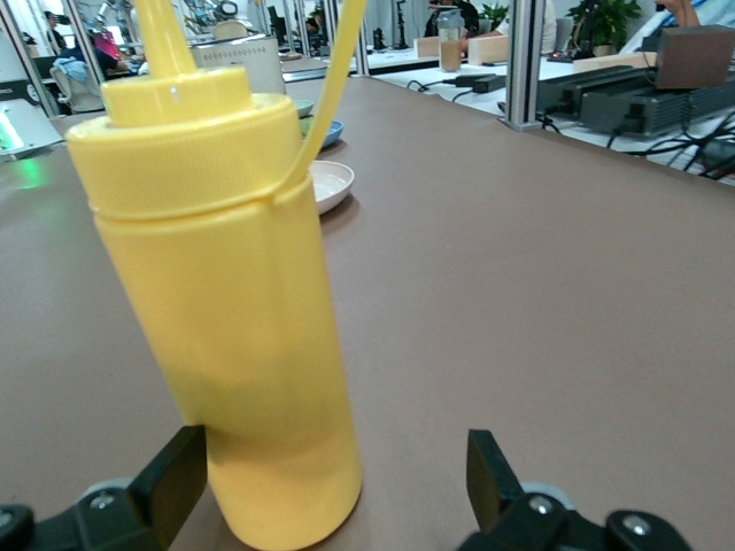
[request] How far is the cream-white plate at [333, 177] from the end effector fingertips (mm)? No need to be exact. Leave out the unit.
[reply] 448
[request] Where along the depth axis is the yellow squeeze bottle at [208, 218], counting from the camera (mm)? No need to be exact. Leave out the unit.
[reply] 109
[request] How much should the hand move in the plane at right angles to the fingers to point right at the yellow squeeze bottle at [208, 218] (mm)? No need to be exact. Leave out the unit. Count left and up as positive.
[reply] 29, 80
